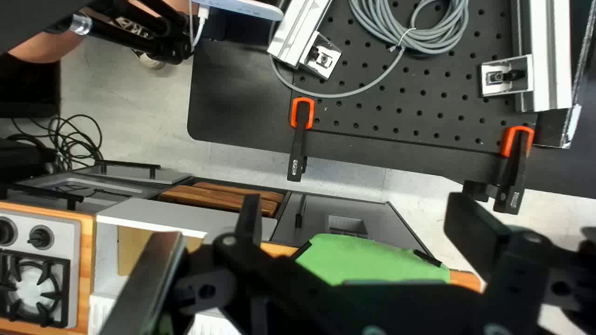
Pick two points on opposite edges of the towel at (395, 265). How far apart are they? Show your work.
Physical size ≈ 26.1 cm
Endpoints: (297, 256), (449, 270)
Apparent size = √((449 - 297)² + (270 - 256)²) = 153 px
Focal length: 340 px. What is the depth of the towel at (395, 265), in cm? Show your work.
Distance = focal length × physical size / apparent size = 340 × 26.1 / 153 = 58.0 cm
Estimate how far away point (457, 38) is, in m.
0.405
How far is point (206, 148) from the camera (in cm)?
122.9
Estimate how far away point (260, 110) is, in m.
0.472
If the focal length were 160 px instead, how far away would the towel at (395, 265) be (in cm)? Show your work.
Distance = focal length × physical size / apparent size = 160 × 26.1 / 153 = 27.3 cm
